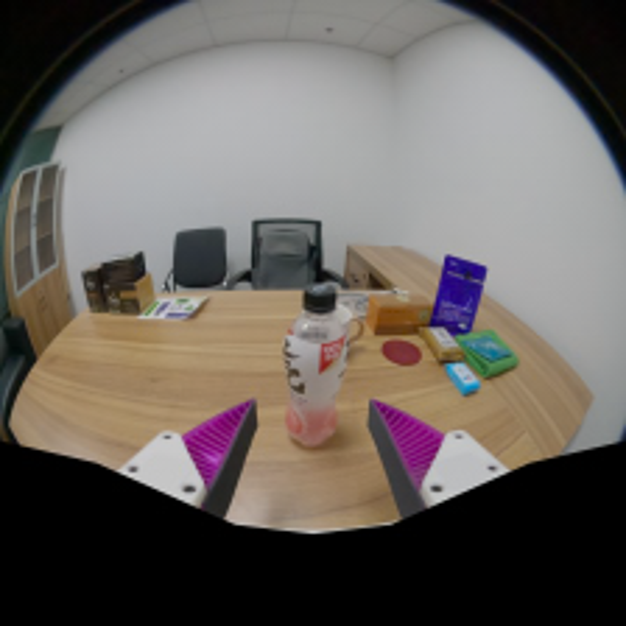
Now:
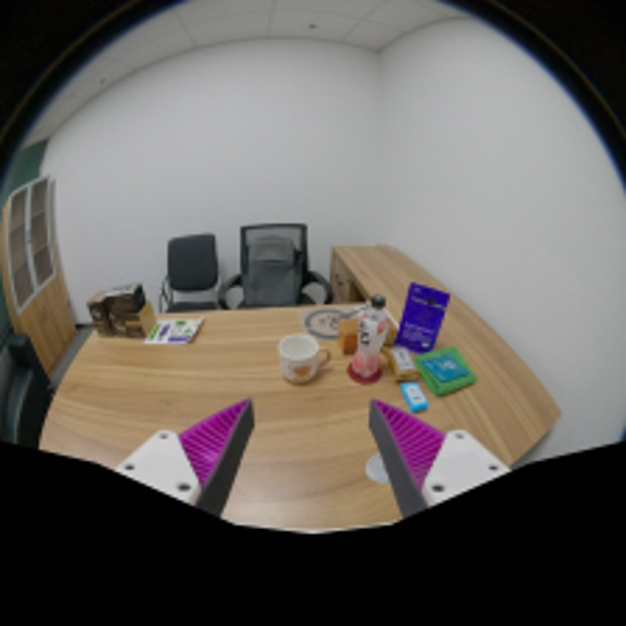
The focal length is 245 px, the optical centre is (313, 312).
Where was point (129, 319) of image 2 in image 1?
[125, 290]
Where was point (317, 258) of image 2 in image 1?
[331, 257]
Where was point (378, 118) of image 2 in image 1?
[392, 121]
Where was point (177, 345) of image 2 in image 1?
[176, 320]
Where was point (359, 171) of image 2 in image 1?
[373, 172]
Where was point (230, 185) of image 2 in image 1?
[243, 181]
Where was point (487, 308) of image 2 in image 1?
[512, 300]
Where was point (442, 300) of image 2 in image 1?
[480, 274]
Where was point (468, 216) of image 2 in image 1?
[487, 208]
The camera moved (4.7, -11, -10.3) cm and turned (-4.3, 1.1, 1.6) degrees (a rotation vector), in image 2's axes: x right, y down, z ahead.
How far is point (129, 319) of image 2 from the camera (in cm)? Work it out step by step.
Same point in image 1: (125, 290)
Lens distortion: too large to triangulate
Depth by eye ≈ 62.0 cm
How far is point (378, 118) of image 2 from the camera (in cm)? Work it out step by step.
Same point in image 1: (392, 121)
Lens distortion: too large to triangulate
Depth by eye ≈ 138.2 cm
